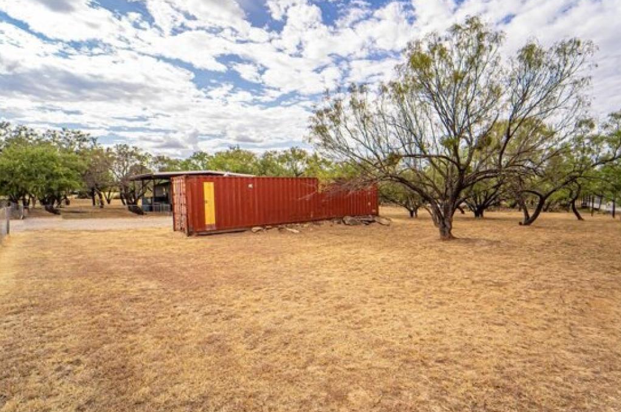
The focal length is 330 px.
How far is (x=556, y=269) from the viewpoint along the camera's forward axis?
256 inches

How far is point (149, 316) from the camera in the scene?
4313mm

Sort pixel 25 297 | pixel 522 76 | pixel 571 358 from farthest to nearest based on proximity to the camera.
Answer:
pixel 522 76 > pixel 25 297 > pixel 571 358

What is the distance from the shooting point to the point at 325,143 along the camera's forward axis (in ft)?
38.6

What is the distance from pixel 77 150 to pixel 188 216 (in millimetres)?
25672

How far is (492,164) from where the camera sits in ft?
34.5

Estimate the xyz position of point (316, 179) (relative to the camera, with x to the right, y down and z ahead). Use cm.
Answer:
(33, -127, 1583)

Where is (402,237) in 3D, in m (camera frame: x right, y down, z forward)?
(3.41, 1.16, 11.91)

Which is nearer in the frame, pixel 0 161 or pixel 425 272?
pixel 425 272

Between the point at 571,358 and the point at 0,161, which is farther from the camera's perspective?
the point at 0,161

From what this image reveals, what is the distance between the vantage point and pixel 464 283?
5694 mm

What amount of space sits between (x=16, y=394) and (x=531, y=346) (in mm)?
4620

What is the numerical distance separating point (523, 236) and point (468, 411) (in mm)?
11336

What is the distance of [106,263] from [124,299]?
9.91 feet

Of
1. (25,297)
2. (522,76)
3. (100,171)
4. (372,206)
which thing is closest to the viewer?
(25,297)

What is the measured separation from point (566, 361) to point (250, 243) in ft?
28.9

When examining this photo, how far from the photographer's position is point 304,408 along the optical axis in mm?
2454

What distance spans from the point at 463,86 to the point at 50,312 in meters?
10.4

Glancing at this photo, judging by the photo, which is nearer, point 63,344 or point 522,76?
point 63,344

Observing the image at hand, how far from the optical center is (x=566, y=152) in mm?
9738

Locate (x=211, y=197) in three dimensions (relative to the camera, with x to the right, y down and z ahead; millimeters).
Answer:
(-3796, -338, 12895)

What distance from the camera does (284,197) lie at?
14.8 metres

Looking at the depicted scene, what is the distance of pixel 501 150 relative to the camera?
911 cm
